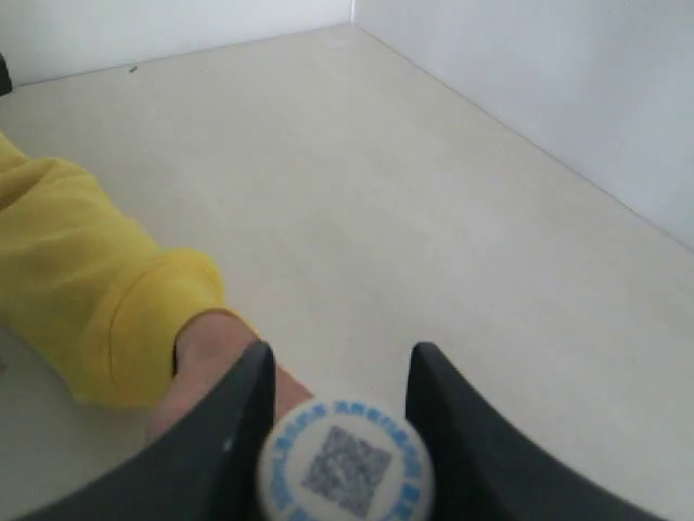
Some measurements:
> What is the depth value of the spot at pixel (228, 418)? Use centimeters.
About 8.2cm
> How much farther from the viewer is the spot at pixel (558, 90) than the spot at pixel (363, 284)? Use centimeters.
About 14.5cm
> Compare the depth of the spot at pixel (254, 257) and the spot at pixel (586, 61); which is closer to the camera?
The spot at pixel (254, 257)
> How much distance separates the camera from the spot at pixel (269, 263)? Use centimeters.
About 48.3cm
